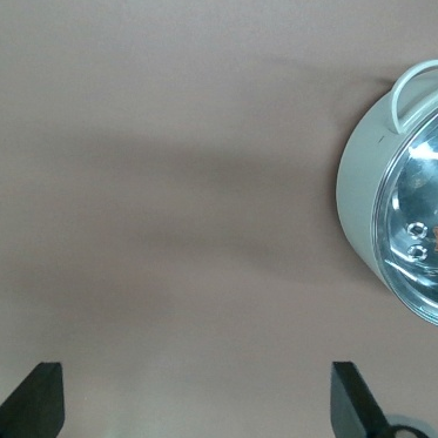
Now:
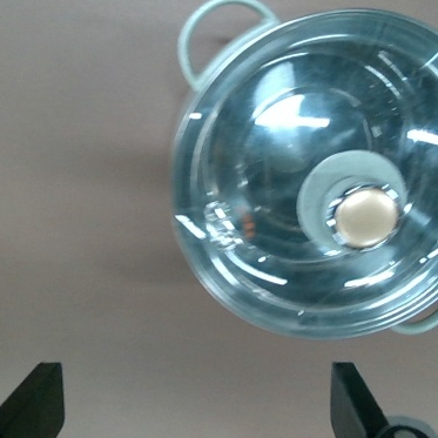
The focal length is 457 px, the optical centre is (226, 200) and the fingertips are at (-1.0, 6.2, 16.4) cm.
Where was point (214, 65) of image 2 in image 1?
[417, 112]
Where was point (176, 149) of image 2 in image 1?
[385, 179]
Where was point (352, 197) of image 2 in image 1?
out of view
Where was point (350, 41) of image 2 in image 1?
out of view
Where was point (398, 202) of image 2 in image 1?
out of view
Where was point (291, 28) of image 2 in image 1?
out of view
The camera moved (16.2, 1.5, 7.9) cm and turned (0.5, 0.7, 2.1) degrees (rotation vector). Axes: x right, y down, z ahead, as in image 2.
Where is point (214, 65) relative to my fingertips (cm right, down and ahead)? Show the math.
Match in image 1: (417, 112)
Lens distortion: small
With the camera's turn undone = (417, 112) rotated by (-0.5, -0.7, -2.1) degrees = (407, 110)
Disparity in x = 407 - 214 = 193 px
Pixels from centre = 407 - 226 = 181 px
Depth = (focal length * move right - pixels from centre * move ahead) / disparity = (457 * 16.2 - 181 * 7.9) / 193 = (7403.4 - 1429.9) / 193 = 5973.5 / 193 = 31.0 cm
Right of the camera = (x - centre x) * depth / focal length = (214 - 226) * 31.0 / 457 = -0.8 cm
Down from the camera = (y - centre y) * depth / focal length = (65 - 200) * 31.0 / 457 = -9.2 cm
Offset = (right, down, depth) - fingertips = (-0.8, -9.2, 31.0) - (-1.0, 6.2, 16.4) = (0.2, -15.4, 14.6) cm
Between the fingers? no
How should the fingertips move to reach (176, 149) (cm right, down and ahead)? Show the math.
Match in image 1: (385, 179)
Lens distortion: small
With the camera's turn undone = (385, 179) rotated by (-0.5, -0.7, -2.1) degrees = (378, 177)
Disparity in x = 378 - 176 = 202 px
Pixels from centre = 378 - 226 = 152 px
Depth = (focal length * move right - pixels from centre * move ahead) / disparity = (457 * 16.2 - 152 * 7.9) / 202 = (7403.4 - 1200.8) / 202 = 6202.6 / 202 = 30.7 cm
Right of the camera = (x - centre x) * depth / focal length = (176 - 226) * 30.7 / 457 = -3.4 cm
Down from the camera = (y - centre y) * depth / focal length = (149 - 200) * 30.7 / 457 = -3.4 cm
Offset = (right, down, depth) - fingertips = (-3.4, -3.4, 30.7) - (-1.0, 6.2, 16.4) = (-2.4, -9.6, 14.3) cm
Between the fingers? no
